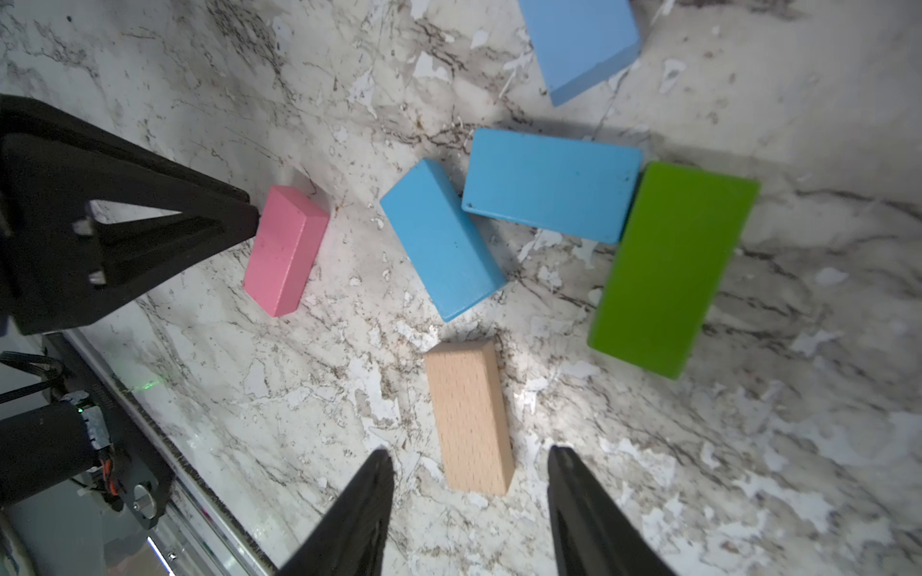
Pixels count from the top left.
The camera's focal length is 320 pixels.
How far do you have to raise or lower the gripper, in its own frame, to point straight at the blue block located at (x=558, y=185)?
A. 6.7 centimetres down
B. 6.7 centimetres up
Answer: B
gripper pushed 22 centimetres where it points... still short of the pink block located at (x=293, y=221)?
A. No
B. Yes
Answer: A
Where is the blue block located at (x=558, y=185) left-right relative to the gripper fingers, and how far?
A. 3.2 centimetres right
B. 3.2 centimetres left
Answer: A
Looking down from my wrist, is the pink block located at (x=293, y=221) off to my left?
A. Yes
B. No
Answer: A
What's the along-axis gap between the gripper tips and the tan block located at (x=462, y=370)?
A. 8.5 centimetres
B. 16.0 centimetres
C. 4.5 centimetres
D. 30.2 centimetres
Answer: C
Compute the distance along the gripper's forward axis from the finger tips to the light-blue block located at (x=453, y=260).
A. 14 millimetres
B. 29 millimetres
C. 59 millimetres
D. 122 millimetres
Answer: C
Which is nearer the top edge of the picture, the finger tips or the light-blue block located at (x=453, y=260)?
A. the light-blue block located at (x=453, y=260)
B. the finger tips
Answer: A
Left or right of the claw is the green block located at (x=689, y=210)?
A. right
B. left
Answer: A
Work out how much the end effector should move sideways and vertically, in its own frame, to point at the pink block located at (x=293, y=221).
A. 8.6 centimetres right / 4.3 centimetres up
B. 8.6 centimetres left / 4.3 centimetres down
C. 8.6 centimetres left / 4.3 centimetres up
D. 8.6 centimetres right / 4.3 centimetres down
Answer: C
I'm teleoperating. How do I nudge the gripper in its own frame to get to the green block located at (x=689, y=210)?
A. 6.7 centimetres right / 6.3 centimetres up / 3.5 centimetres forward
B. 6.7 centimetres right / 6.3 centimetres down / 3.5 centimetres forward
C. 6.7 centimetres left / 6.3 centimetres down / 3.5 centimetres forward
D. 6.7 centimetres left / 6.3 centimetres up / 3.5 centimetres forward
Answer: A
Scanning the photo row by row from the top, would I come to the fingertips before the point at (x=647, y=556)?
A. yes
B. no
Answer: A
